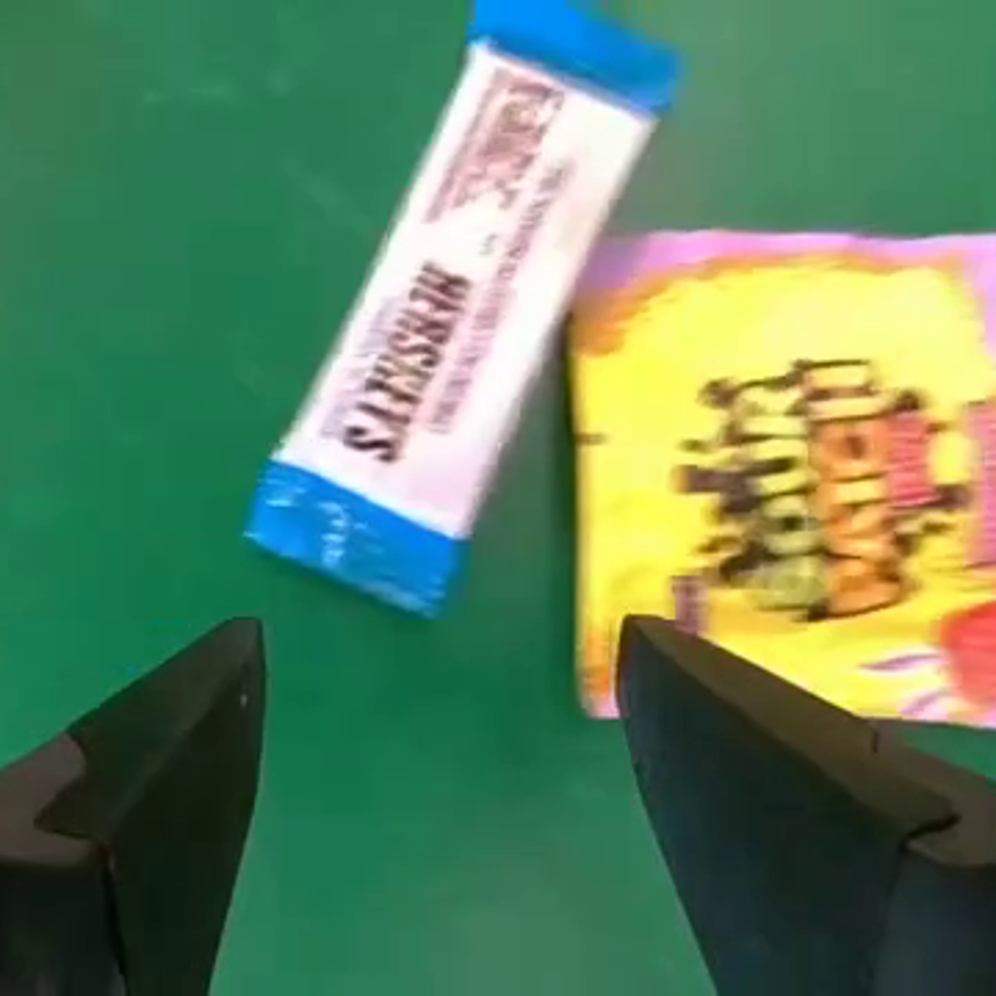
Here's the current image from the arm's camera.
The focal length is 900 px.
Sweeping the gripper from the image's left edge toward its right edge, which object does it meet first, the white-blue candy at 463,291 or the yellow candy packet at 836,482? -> The white-blue candy
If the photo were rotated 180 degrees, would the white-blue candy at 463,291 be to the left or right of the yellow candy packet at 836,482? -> Right
